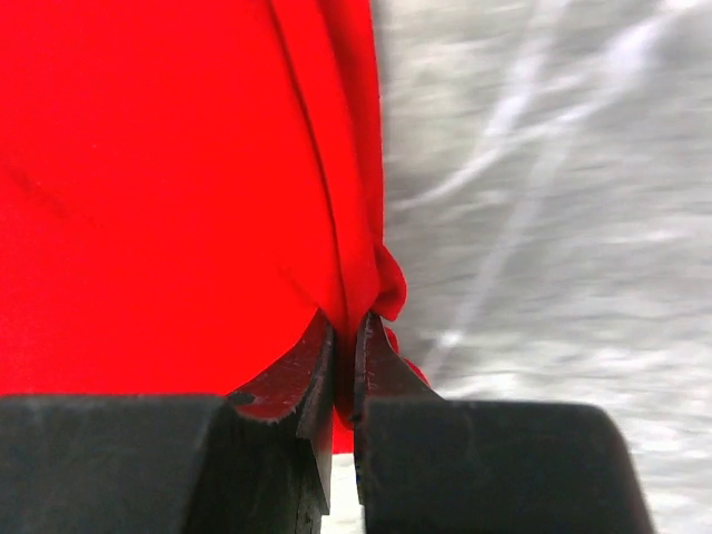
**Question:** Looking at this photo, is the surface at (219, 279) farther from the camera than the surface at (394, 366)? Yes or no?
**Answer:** Yes.

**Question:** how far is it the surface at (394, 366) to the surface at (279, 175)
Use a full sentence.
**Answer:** The vector from the surface at (394, 366) to the surface at (279, 175) has a length of 0.075 metres.

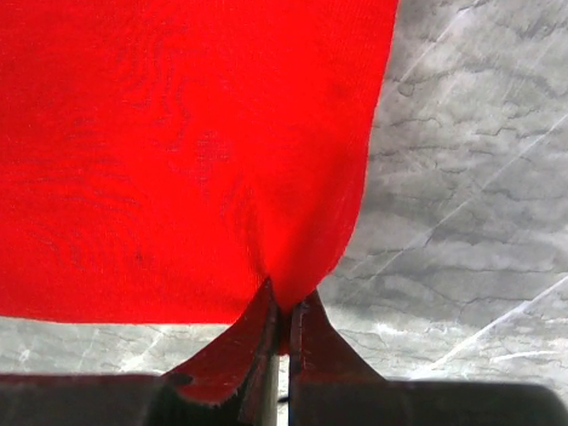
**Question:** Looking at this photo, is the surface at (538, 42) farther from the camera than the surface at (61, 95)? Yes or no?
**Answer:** No.

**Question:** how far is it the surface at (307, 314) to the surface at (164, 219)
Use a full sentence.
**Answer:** The vector from the surface at (307, 314) to the surface at (164, 219) has a length of 0.053 metres.

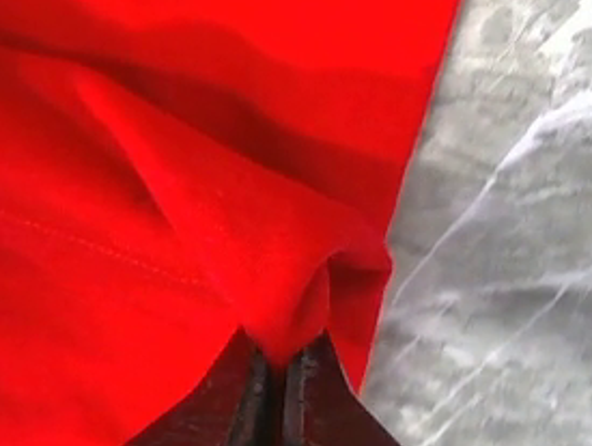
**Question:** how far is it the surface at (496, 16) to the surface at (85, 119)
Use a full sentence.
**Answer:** The vector from the surface at (496, 16) to the surface at (85, 119) has a length of 0.079 metres.

